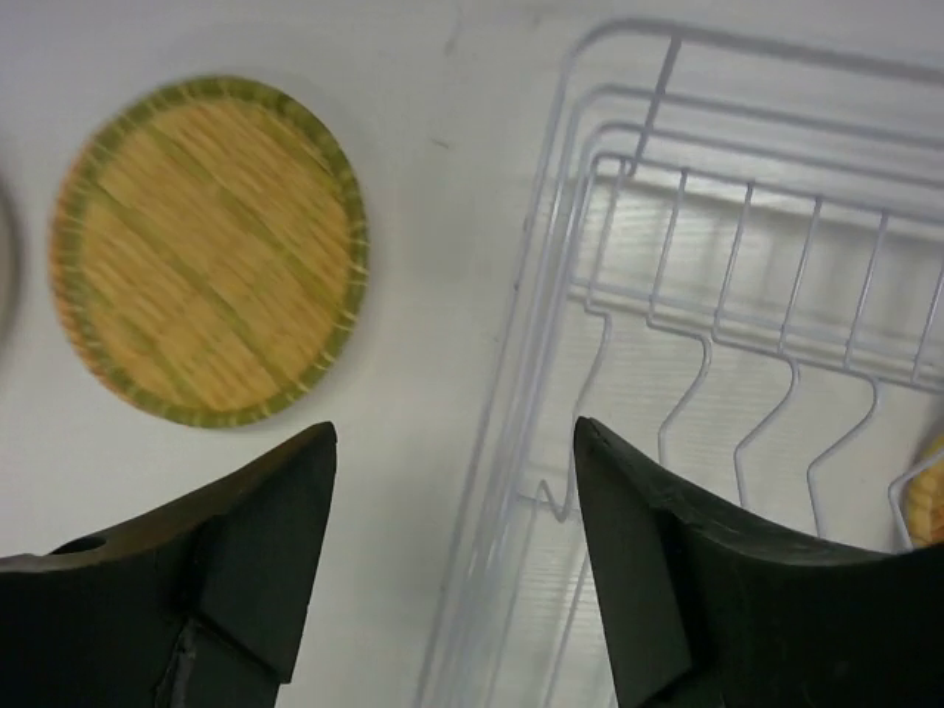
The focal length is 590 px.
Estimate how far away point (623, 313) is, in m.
0.301
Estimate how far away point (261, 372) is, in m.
0.303
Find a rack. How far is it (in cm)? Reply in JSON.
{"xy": [742, 220], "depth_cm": 28.8}
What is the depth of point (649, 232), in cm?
29.7
